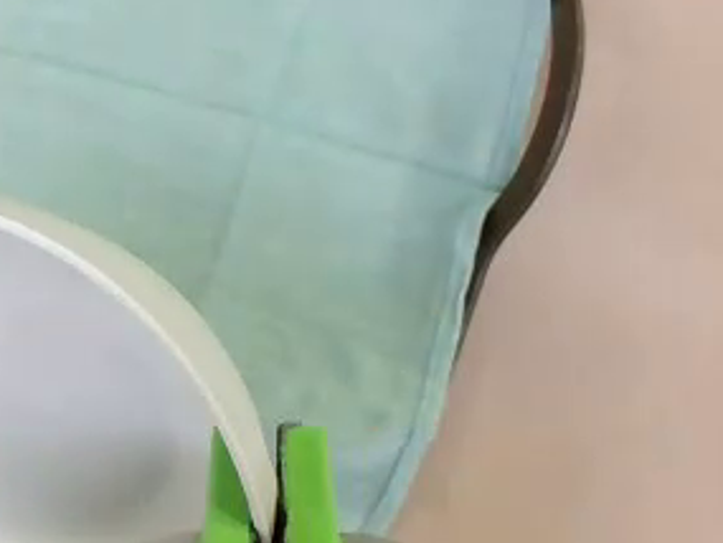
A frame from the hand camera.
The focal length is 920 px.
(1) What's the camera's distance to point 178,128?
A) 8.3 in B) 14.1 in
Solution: B) 14.1 in
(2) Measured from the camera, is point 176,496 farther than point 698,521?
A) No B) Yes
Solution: A) No
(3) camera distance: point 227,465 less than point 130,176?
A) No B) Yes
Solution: B) Yes
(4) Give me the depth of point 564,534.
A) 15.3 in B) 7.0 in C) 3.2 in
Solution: A) 15.3 in
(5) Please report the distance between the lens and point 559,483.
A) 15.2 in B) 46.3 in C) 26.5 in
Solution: A) 15.2 in
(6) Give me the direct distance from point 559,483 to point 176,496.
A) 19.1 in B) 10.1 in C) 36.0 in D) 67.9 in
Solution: B) 10.1 in
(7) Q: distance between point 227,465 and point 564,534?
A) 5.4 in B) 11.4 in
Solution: B) 11.4 in
